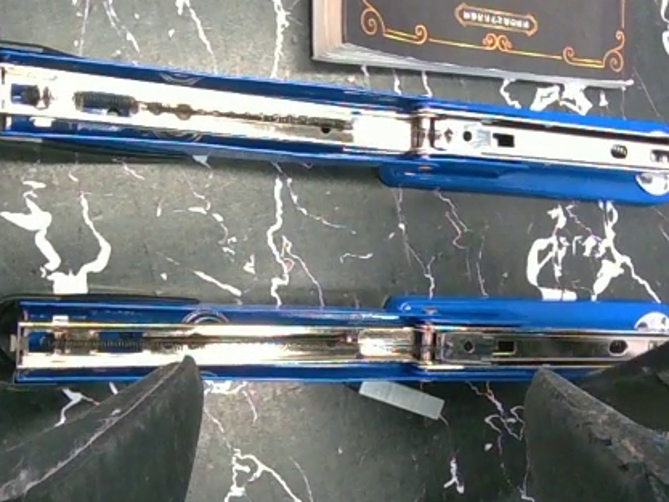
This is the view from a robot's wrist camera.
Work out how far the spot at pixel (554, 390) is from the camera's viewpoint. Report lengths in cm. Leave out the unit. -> 12.2
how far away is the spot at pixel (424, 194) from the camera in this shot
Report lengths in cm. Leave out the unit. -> 27.0
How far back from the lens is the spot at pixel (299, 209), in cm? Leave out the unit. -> 25.1
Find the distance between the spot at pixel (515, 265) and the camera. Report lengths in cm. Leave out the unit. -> 28.8
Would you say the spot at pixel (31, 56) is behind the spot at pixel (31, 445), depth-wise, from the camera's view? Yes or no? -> Yes.
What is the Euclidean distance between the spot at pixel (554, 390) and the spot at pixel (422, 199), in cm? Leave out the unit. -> 15.5
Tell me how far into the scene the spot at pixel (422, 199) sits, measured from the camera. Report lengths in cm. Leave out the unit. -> 27.0
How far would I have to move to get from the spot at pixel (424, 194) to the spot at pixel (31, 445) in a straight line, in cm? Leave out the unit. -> 19.6
